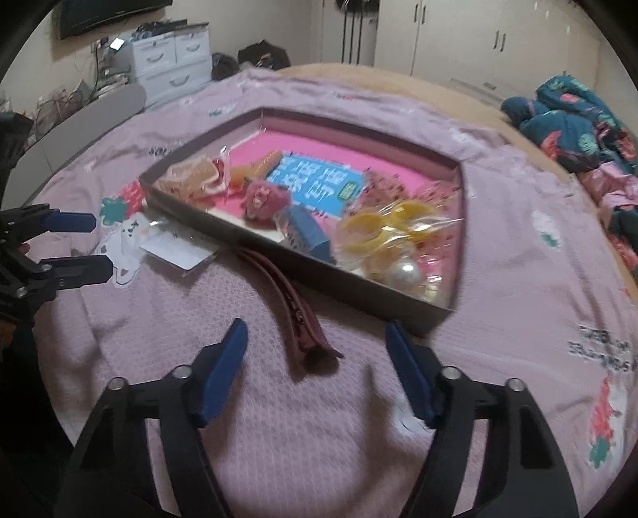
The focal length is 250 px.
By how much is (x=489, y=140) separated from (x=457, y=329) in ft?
1.598

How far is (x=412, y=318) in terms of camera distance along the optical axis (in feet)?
0.463

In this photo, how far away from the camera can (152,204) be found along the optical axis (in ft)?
0.684

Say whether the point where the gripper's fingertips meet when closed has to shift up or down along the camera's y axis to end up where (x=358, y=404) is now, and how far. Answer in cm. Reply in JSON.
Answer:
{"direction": "down", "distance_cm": 4.4}

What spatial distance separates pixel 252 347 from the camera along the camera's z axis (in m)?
0.139

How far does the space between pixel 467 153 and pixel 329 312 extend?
0.372 m

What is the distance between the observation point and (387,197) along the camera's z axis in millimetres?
204

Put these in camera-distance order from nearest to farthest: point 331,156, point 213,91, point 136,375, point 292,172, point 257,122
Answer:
1. point 136,375
2. point 292,172
3. point 331,156
4. point 257,122
5. point 213,91

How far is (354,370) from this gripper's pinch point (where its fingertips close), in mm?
35

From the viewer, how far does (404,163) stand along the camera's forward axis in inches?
11.22

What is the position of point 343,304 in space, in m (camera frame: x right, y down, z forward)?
(0.018, 0.029, 0.163)

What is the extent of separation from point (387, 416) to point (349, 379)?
32 millimetres

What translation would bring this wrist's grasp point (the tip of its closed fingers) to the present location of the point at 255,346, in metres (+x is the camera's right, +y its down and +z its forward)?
(-0.038, 0.015, 0.010)

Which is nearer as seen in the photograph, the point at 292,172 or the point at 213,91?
the point at 292,172

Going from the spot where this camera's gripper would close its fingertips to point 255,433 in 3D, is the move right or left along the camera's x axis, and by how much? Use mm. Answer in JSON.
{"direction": "left", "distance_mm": 35}

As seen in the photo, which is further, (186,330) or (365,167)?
(365,167)

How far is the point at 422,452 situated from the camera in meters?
0.098

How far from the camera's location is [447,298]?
0.143m

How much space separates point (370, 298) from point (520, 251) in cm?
19.7

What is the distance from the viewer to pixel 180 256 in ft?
0.538

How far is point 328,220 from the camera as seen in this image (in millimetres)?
214

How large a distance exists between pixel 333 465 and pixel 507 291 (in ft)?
0.640

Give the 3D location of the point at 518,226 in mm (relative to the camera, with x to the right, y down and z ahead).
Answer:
(244, -43, 220)

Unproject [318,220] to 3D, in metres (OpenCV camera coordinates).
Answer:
(0.001, -0.037, 0.214)

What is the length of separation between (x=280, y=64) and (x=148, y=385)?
7.925 ft

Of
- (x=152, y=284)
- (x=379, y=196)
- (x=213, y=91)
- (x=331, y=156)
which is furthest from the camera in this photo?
(x=213, y=91)

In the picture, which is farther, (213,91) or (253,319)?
(213,91)
